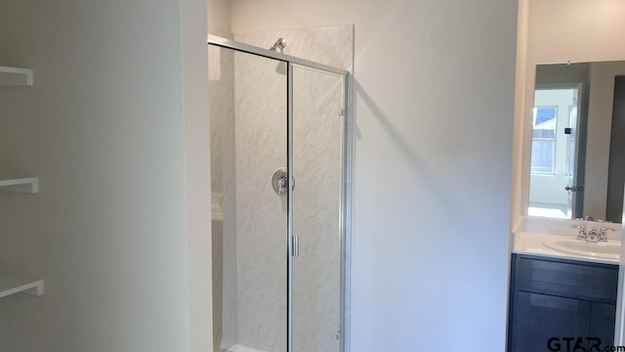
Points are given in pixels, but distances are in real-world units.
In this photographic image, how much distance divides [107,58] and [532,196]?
2.68m

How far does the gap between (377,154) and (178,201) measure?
165 cm

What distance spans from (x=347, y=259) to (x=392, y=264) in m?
0.29

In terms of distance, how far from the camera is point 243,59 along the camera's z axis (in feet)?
7.61

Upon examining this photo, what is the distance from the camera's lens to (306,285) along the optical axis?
9.27 feet

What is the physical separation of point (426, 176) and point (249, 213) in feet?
3.37

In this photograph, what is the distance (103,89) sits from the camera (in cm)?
141

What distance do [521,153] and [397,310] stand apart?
127 centimetres

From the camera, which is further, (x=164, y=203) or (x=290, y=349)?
(x=290, y=349)

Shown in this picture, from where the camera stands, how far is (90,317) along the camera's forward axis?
150 cm

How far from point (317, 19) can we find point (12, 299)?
7.00 feet

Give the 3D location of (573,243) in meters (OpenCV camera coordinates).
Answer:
(1.56, 0.41, 2.84)

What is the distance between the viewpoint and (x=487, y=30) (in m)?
2.48

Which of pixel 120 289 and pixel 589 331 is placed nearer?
pixel 120 289

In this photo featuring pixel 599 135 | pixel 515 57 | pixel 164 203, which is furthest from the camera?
pixel 599 135

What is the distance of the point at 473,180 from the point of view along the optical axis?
2562 mm

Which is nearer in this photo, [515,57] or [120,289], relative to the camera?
[120,289]

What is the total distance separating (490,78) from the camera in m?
2.50

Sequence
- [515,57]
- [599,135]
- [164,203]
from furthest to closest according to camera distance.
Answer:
1. [599,135]
2. [515,57]
3. [164,203]

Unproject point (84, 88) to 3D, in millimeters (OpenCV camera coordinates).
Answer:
(-692, -265, 1438)

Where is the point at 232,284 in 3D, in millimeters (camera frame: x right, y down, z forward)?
(-442, 600, 2635)

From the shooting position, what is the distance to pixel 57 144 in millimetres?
1506

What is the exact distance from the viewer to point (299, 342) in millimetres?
2816
